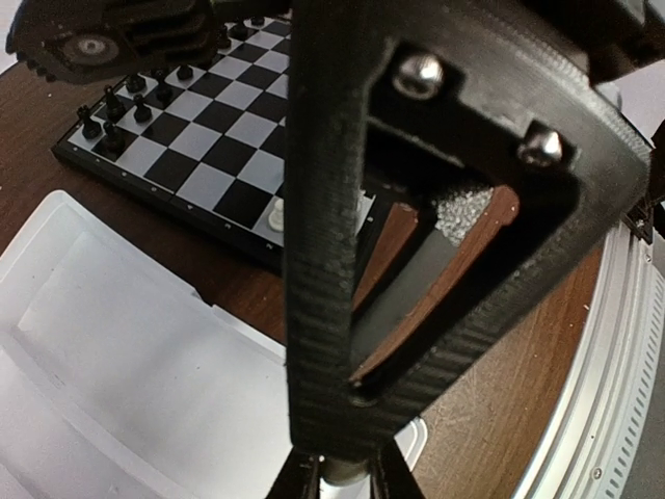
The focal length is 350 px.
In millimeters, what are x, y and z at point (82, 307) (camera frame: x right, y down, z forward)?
(-174, 31, 189)

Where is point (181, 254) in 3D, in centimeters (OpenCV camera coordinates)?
(-11.0, -0.4, 22.3)

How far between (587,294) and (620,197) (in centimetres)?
30.7

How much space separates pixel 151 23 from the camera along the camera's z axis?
56 mm

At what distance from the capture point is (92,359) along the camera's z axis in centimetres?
17.9

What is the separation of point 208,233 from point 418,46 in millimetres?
205

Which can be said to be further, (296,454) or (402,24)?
(296,454)

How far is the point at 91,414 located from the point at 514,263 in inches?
9.25

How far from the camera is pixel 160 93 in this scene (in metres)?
0.252

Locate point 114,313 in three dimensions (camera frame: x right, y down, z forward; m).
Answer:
(-0.148, 0.035, 0.194)

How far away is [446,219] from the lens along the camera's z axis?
9.6 cm

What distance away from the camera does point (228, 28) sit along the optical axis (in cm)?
31.7

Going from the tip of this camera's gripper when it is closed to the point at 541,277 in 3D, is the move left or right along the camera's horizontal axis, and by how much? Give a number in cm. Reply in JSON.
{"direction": "right", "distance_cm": 3.1}

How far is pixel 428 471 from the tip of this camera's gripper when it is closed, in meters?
0.144

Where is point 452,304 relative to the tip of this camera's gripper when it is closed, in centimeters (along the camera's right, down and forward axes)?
(1.7, -4.6, -3.7)

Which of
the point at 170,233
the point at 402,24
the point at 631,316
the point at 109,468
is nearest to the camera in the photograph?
the point at 402,24

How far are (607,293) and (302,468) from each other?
1.171ft

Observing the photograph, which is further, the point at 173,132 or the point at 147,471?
the point at 173,132

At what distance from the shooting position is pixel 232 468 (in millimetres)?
173

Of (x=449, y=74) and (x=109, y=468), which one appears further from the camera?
(x=109, y=468)

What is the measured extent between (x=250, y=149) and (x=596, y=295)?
34.5cm

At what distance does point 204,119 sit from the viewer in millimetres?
255

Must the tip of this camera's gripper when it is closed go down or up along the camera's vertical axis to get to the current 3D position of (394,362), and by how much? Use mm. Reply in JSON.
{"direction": "up", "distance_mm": 35}

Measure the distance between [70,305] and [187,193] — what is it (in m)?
0.115

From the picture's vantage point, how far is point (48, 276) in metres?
0.190

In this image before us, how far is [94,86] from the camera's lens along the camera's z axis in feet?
0.889

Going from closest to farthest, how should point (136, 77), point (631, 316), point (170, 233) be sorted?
point (170, 233) < point (136, 77) < point (631, 316)
